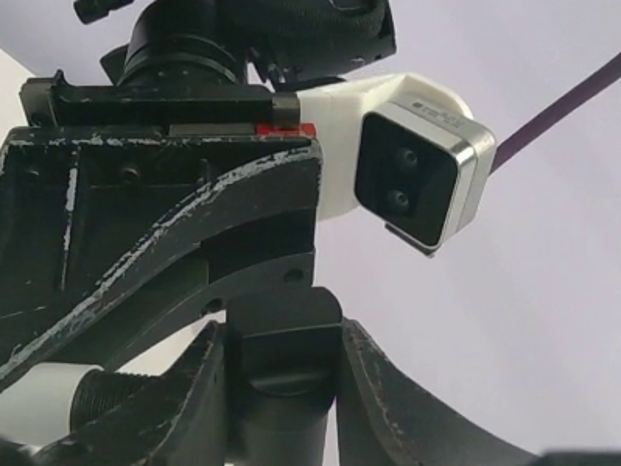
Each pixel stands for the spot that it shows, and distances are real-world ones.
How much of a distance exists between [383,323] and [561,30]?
0.43 m

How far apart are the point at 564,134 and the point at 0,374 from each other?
2.335ft

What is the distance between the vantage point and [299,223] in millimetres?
222

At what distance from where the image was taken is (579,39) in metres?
0.76

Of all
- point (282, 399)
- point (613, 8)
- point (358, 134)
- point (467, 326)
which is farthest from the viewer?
point (613, 8)

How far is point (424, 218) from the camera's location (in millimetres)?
215

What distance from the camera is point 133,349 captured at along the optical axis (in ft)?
0.61

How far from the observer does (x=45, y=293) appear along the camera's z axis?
0.527 feet

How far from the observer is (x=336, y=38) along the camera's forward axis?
263 millimetres

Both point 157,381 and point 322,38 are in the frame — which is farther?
point 322,38

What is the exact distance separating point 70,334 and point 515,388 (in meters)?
0.59

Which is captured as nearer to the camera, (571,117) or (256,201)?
(256,201)

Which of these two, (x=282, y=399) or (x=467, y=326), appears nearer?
(x=282, y=399)

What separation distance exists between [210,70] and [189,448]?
0.18m

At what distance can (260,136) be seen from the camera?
0.643 feet

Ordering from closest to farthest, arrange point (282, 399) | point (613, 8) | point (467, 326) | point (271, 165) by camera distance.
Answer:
point (282, 399), point (271, 165), point (467, 326), point (613, 8)

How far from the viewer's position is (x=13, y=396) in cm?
14.6

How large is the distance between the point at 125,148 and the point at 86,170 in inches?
0.56

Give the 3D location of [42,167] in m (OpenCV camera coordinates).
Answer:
(-0.083, -0.020, 0.186)

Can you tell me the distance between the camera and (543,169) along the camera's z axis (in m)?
0.73

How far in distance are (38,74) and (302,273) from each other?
778mm

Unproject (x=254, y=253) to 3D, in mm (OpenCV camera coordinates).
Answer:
(-20, 7, 214)

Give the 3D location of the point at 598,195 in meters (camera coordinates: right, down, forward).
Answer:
(0.322, -0.041, 0.692)
